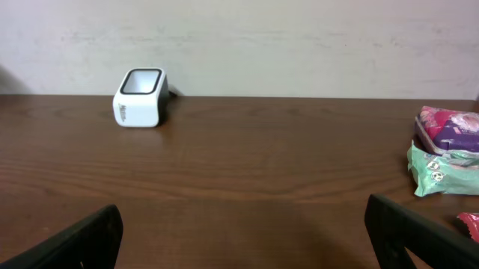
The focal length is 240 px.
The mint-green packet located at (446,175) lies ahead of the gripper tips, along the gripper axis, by 19.1cm.
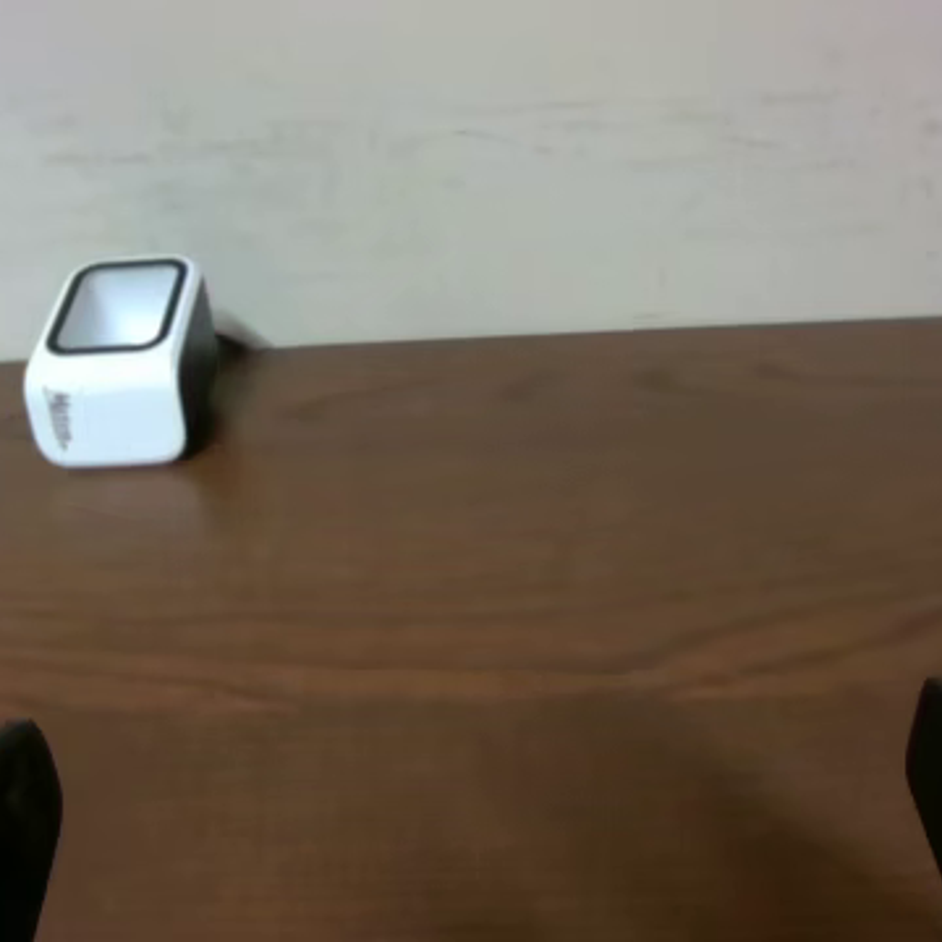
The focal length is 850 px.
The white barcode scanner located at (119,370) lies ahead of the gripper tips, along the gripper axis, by 36.6cm.
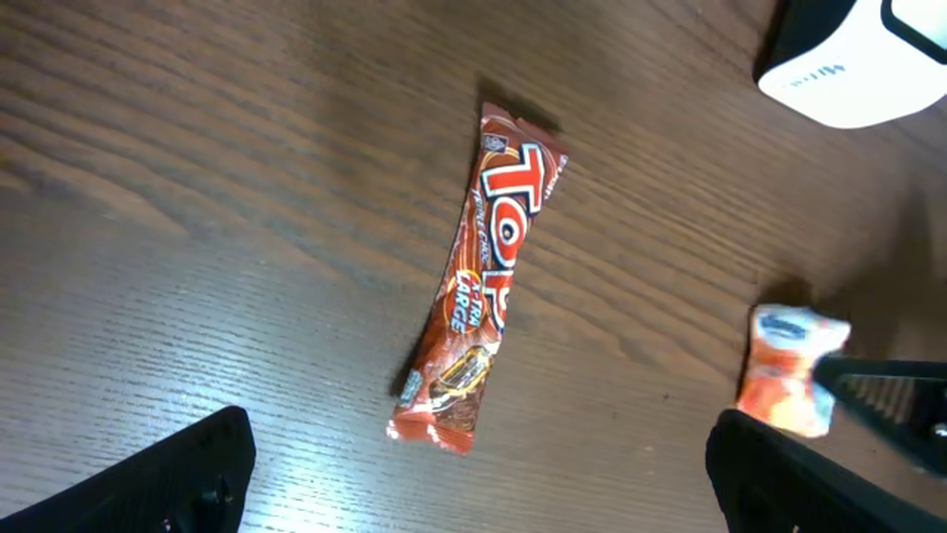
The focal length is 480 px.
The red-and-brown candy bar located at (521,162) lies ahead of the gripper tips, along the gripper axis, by 15.2cm.
